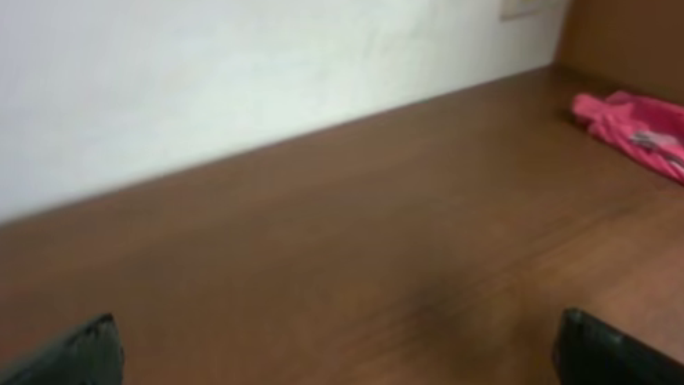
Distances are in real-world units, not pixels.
Question: So how far is the point at (648,243) from the point at (326,131)?
Answer: Around 18.8 inches, point to point.

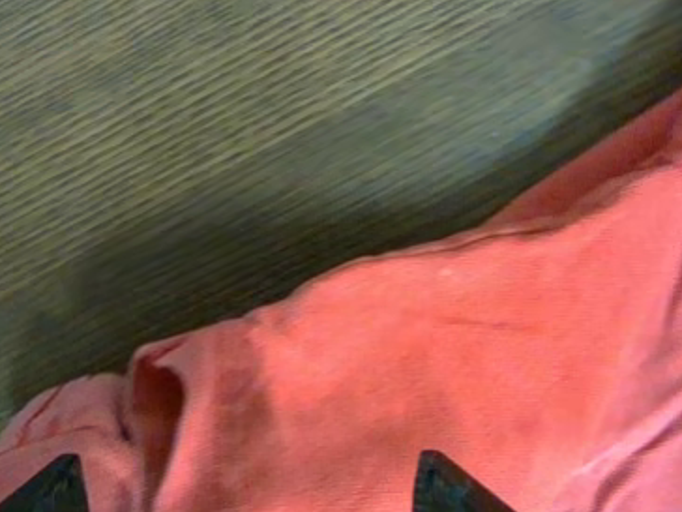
Question: So how far is the point at (373,482) from the point at (103,477)?
Answer: Around 2.2 inches, point to point.

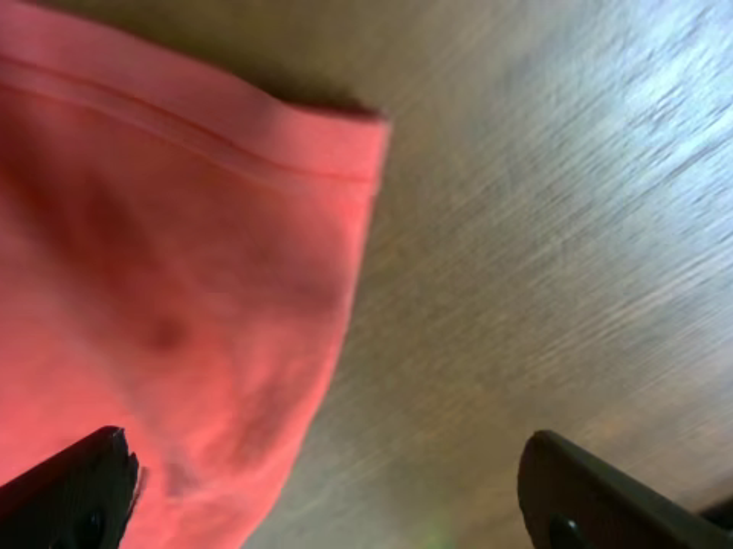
Question: So how far is the point at (484,246) from the point at (86,484)?
Answer: Around 4.1 inches, point to point.

